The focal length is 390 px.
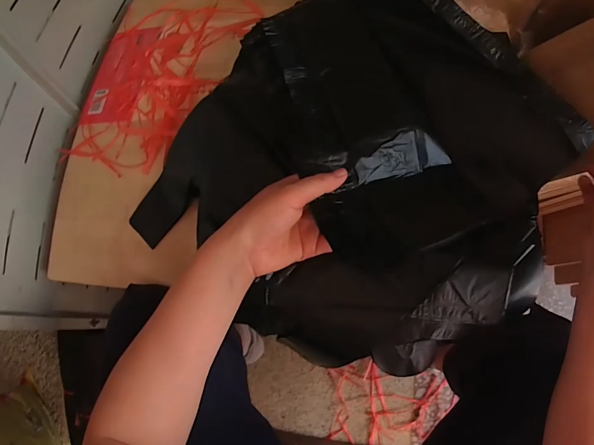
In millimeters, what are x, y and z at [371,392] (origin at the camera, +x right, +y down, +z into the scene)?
(149, 362, 760)

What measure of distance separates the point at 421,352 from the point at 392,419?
49.8 cm

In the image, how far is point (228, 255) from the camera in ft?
1.027

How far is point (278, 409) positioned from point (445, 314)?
0.559 m

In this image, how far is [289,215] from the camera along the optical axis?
0.325 m

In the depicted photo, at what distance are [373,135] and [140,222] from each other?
310mm

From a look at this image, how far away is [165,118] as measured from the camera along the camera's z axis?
497 millimetres

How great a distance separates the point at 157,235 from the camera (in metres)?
0.468

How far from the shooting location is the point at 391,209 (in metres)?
0.348

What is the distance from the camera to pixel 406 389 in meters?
0.758

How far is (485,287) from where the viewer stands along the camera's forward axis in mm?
345

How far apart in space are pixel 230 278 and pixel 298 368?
539 mm

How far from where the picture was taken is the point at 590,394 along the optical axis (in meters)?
0.243

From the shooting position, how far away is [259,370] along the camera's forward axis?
0.799 meters

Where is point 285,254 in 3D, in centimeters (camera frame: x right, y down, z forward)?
(-1.1, 2.9, 34.8)

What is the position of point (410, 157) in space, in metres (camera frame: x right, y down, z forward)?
(0.111, -0.066, 0.372)
